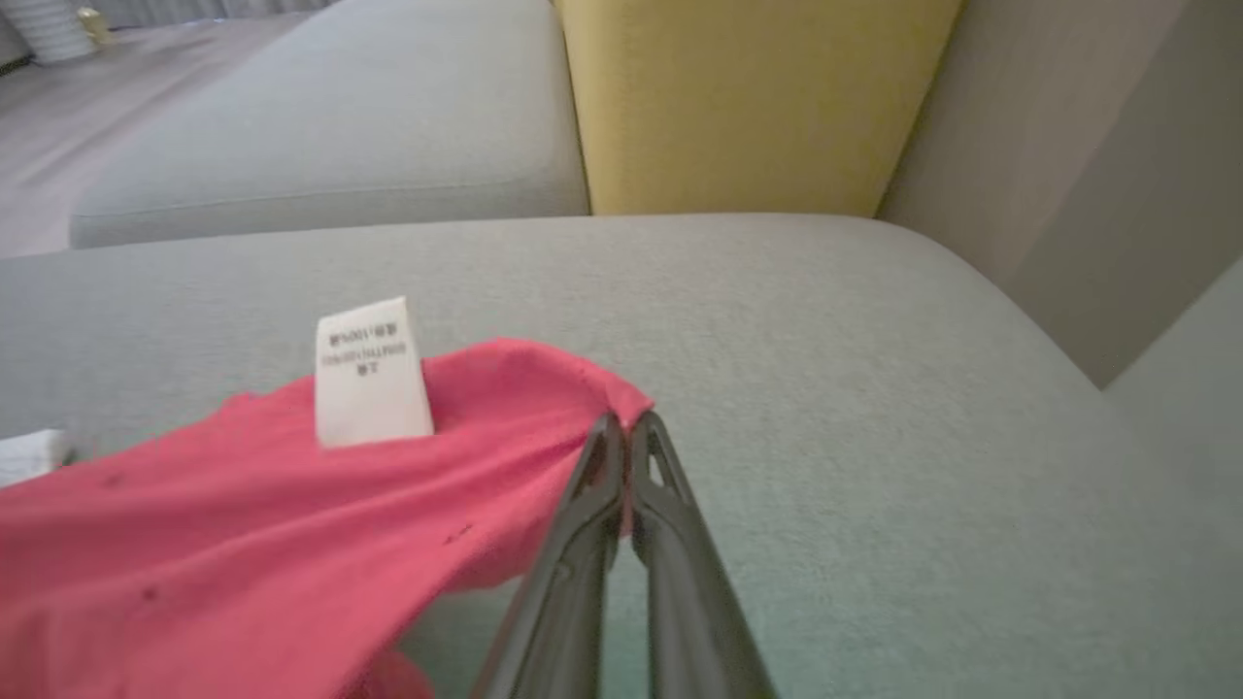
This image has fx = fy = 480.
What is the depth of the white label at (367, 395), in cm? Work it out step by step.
Real size ≈ 3.1 cm
Endpoints: (350, 311), (377, 441)
Size in pixels = √((377 - 350)² + (441 - 311)²) = 133 px
Distance from the camera = focal length × real size / size in pixels = 480 × 3.1 / 133 = 11.2 cm
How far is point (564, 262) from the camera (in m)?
0.318
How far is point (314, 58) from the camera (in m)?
0.672
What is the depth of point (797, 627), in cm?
16.8
